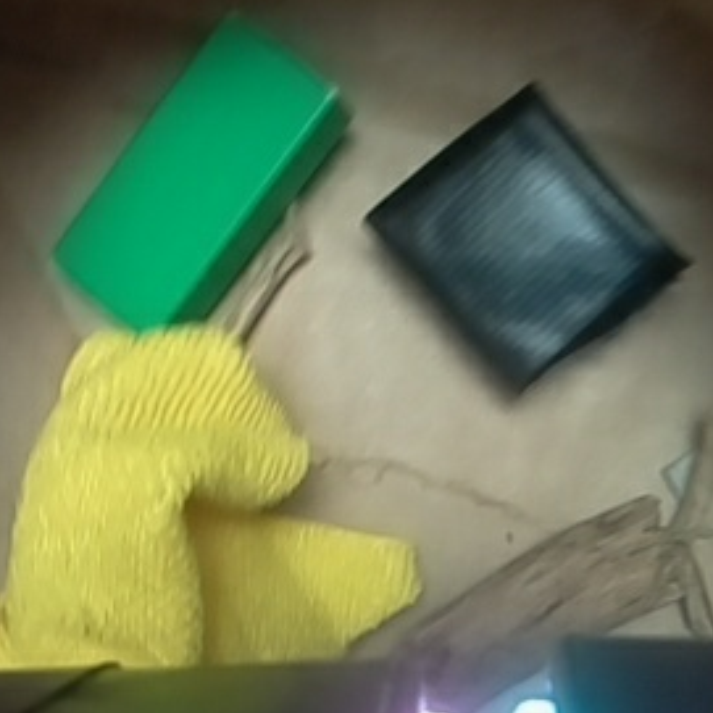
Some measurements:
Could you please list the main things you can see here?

I can see a green block, a dark square object, a yellow ribbed cloth-like item and some pieces that look like driftwood on a tan surface.

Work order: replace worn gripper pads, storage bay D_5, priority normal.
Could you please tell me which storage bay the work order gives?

Storage bay D_5.

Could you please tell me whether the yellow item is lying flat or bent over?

The yellow item is bent over on itself rather than lying flat.

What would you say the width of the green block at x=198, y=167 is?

~3.2 centimeters.

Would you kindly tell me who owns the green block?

Sorry, I can't tell from the photo.

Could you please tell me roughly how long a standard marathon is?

About 42.2 kilometres.

